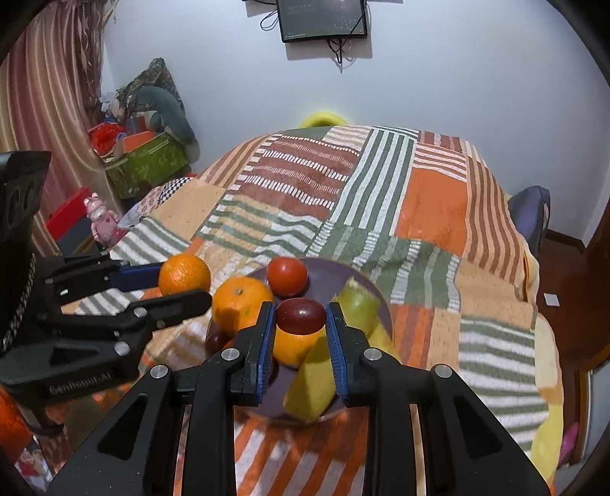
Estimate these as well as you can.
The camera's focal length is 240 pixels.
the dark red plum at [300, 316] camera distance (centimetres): 12
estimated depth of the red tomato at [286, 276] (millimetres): 254
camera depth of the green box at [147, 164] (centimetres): 114
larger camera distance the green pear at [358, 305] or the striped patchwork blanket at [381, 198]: striped patchwork blanket
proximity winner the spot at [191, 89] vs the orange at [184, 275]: orange at [184, 275]
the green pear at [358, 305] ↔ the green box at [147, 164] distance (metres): 1.48
